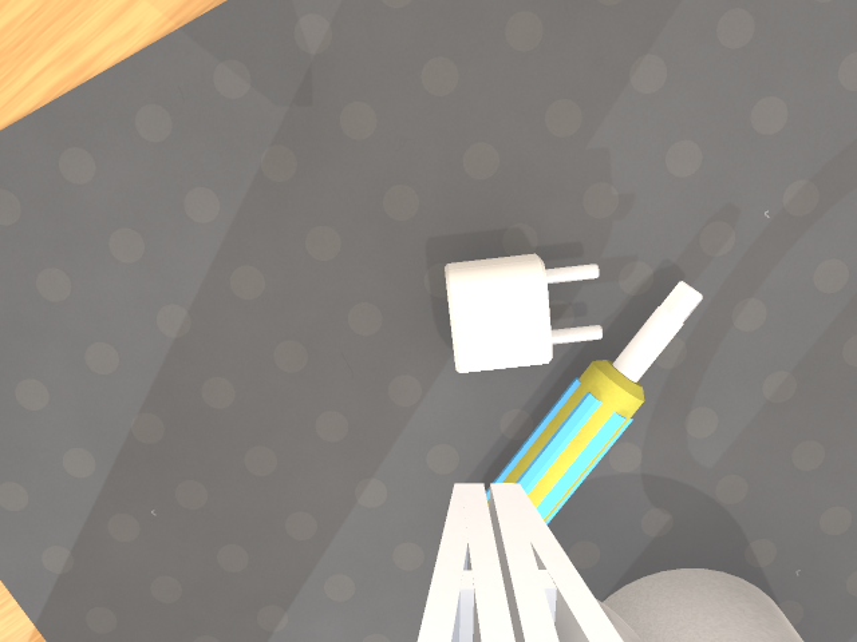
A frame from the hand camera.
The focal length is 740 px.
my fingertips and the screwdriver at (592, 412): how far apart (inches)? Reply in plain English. My estimate: 4.9 inches.
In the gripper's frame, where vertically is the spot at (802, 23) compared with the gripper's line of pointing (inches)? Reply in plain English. Jog 3.1 inches up.
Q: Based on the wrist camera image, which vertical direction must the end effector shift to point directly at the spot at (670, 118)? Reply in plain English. Shift up.
